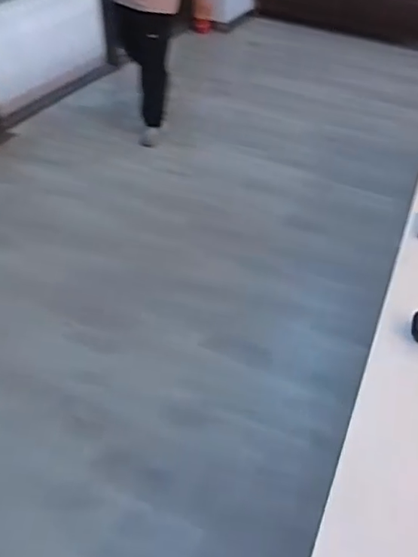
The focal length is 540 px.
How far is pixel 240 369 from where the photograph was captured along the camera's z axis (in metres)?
2.016

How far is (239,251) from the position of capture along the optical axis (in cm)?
215.2

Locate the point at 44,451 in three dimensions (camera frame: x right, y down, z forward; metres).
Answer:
(-0.487, 0.520, 1.750)

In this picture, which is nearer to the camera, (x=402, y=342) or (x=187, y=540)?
(x=402, y=342)

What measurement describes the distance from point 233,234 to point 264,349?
1.593ft

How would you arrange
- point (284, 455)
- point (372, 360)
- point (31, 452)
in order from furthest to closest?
1. point (284, 455)
2. point (31, 452)
3. point (372, 360)

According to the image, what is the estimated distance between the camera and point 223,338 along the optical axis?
2.050 metres

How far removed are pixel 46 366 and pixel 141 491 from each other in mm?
499

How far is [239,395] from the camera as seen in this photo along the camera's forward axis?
1.982 meters

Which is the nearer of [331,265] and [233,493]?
[233,493]

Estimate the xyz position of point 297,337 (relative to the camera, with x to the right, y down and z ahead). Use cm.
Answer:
(34.5, 22.0, 204.4)

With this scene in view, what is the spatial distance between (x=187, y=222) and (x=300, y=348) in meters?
0.683

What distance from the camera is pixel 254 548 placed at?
1.776 m

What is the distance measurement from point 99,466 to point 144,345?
1.330 feet

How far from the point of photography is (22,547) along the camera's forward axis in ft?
5.373

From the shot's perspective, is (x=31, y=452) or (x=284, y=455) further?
(x=284, y=455)

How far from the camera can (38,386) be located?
5.932 feet

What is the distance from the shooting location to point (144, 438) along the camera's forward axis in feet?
6.126

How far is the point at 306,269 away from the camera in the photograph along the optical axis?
6.910 ft

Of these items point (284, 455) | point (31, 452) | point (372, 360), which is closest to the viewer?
point (372, 360)

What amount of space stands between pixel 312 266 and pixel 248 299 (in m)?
0.284

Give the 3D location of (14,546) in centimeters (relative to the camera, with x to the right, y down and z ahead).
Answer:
(-53.0, 74.2, 163.6)

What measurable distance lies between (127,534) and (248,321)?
80.2 cm
